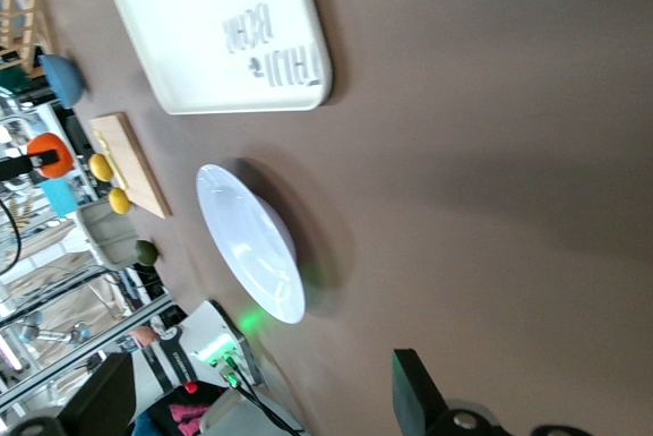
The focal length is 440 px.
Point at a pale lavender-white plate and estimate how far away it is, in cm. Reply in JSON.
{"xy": [251, 246], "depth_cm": 59.7}
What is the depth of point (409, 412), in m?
0.13
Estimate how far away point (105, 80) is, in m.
0.87
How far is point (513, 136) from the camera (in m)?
0.23
